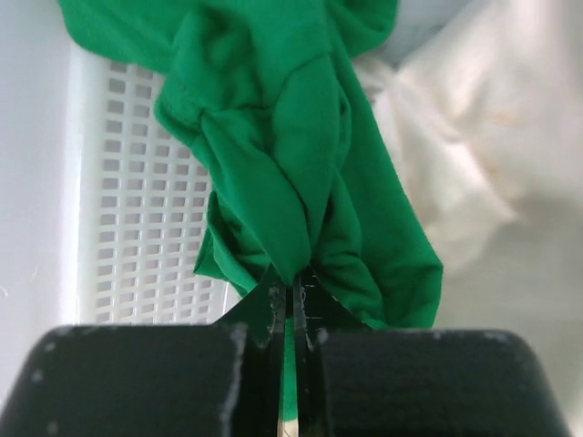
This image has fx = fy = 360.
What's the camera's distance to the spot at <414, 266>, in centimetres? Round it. 14
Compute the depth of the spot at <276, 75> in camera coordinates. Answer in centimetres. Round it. 13
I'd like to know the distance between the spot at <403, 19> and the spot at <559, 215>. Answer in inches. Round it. 4
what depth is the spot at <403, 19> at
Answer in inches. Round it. 7
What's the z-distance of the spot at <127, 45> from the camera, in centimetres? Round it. 16
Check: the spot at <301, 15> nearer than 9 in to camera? yep
